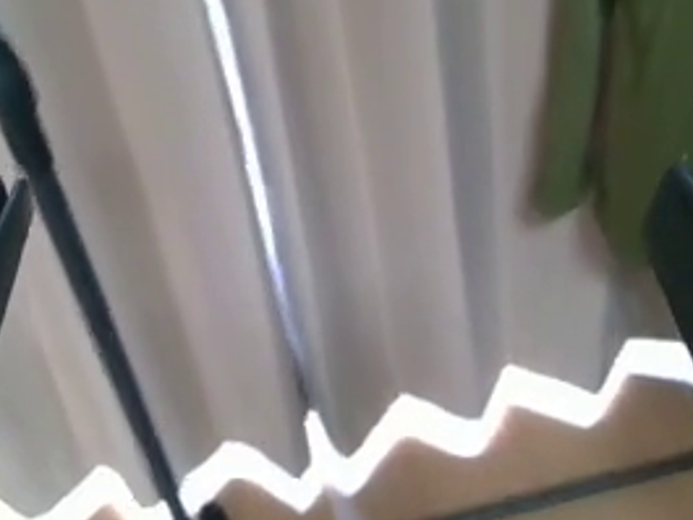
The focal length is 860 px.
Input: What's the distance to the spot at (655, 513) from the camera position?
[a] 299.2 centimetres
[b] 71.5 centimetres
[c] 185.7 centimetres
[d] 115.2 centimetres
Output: [d]
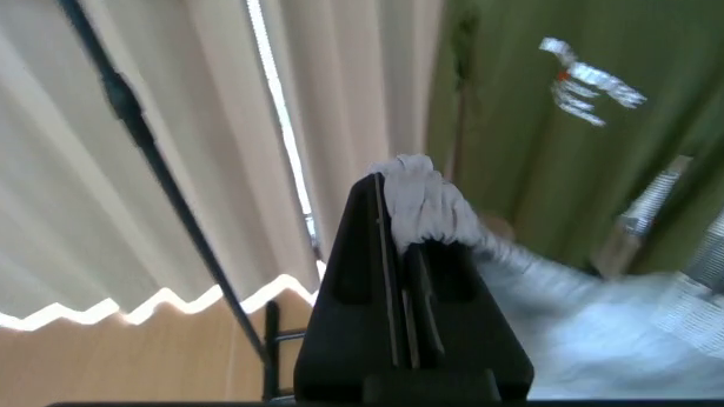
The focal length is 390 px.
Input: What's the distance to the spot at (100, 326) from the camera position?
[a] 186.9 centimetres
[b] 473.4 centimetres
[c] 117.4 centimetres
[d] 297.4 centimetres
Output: [c]
